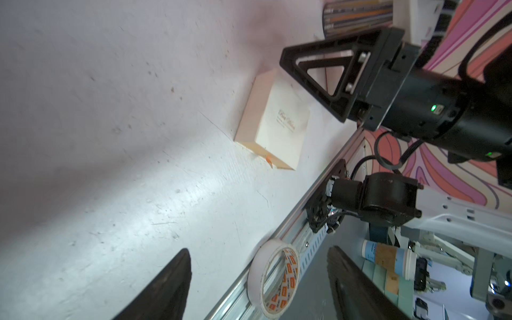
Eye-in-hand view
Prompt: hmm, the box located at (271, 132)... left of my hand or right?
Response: right

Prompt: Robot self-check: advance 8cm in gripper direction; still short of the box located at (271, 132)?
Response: yes

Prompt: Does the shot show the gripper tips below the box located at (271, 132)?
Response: yes

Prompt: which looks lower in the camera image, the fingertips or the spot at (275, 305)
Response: the spot at (275, 305)

